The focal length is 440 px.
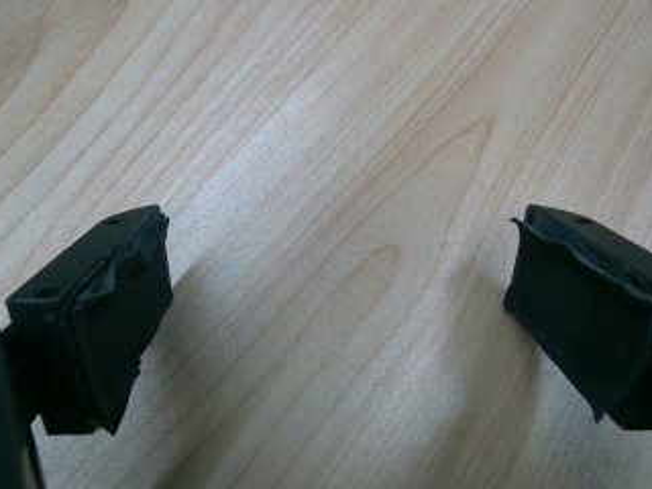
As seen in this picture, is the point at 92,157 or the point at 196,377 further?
the point at 92,157

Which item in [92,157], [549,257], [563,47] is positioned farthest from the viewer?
[563,47]

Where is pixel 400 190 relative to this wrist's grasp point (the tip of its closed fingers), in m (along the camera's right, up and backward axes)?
(0.018, 0.009, -0.005)

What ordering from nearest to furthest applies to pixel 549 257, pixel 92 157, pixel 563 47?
pixel 549 257
pixel 92 157
pixel 563 47

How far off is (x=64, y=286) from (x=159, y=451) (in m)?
0.04

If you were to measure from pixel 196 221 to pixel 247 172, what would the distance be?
1.8 centimetres

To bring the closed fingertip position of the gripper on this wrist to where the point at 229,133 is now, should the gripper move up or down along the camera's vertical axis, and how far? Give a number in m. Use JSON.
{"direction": "up", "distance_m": 0.025}

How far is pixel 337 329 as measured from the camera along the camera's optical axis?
9.8 centimetres

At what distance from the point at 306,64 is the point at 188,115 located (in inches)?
1.48

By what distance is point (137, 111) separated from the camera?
0.12 meters

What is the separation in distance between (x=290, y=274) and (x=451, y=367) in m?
0.04

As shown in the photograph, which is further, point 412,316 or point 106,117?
point 106,117

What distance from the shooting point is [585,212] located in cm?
11.2

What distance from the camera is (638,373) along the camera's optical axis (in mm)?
66

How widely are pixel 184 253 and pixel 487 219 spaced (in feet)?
0.24

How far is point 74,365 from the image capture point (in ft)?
0.20

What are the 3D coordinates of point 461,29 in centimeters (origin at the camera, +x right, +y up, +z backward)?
(4.2, 6.7, -13.7)

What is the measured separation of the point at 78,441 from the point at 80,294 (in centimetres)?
4.3

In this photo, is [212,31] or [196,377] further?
[212,31]

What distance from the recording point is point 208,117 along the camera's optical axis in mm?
121

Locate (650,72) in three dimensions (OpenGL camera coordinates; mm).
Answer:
(96, 51, -133)

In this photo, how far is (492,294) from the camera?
0.336 feet

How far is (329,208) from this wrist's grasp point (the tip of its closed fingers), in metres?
0.005

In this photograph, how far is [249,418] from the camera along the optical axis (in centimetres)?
9.0

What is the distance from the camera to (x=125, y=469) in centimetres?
8.5

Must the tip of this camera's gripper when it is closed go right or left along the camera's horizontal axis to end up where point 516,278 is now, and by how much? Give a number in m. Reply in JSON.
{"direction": "right", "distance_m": 0.037}

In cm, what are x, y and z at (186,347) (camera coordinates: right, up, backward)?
(-3.0, -2.2, -9.5)
